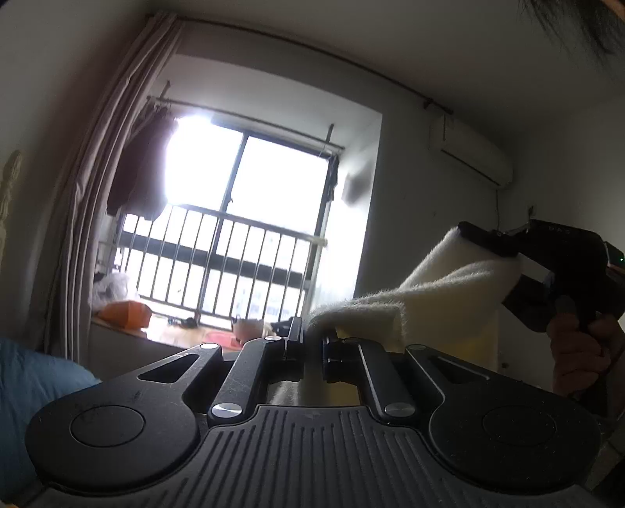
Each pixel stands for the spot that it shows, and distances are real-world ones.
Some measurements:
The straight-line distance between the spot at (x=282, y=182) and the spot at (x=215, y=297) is 1.06 metres.
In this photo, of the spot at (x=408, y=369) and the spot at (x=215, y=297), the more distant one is the spot at (x=215, y=297).
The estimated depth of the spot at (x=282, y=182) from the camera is 2.31 metres.
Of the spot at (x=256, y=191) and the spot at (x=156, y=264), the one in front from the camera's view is the spot at (x=156, y=264).
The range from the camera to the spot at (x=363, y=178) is 1.84 metres.
